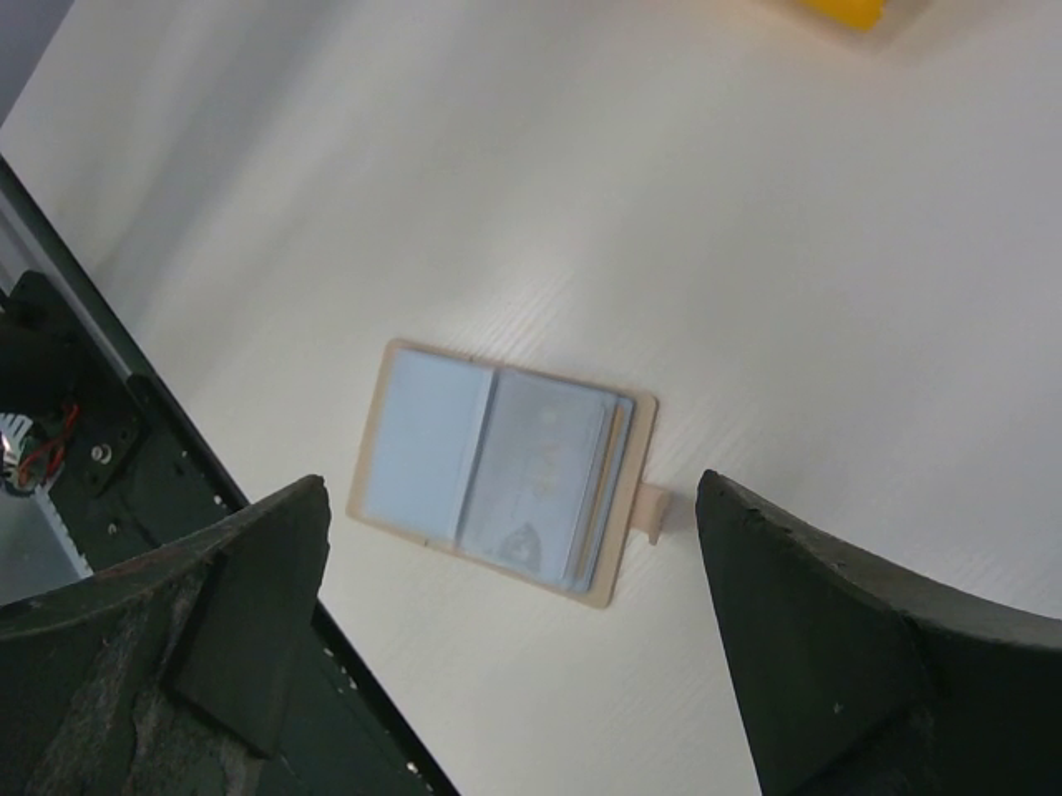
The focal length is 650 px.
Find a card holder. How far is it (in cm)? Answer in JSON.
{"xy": [500, 465], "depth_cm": 33.2}
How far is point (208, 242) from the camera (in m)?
0.44
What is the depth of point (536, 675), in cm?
31.8
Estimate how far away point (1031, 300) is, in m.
0.26
